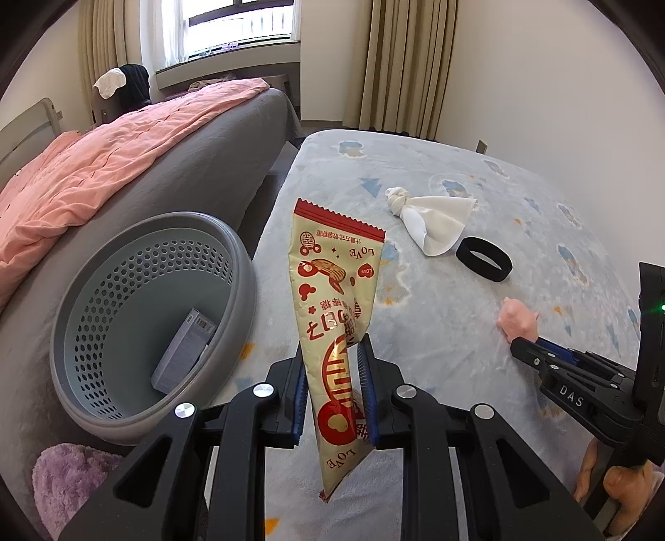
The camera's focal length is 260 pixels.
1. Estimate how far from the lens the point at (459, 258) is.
25.7 centimetres.
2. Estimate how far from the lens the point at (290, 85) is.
164.1 centimetres.
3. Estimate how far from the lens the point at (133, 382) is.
27.3 centimetres.
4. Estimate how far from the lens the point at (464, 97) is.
108.7 centimetres.
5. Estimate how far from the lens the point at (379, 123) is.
159.9 centimetres.
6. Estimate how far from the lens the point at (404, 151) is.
44.4 centimetres.
